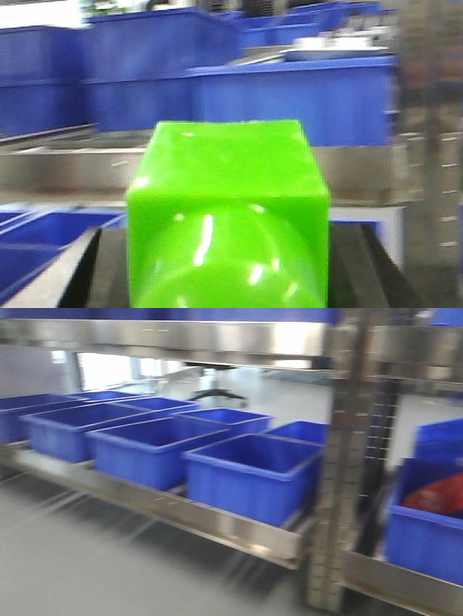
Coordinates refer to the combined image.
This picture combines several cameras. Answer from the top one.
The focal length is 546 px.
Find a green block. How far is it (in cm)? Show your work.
Position in the image: (227, 219)
Endpoints: (128, 258), (328, 258)
Size in the image = 328 - 128 = 200 px
True size: about 3.3 cm
Depth = focal length * true size / size in the image = 546 * 3.3 / 200 = 9.0 cm
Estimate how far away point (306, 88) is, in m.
0.932
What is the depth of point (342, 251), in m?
0.111
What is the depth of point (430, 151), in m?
0.851
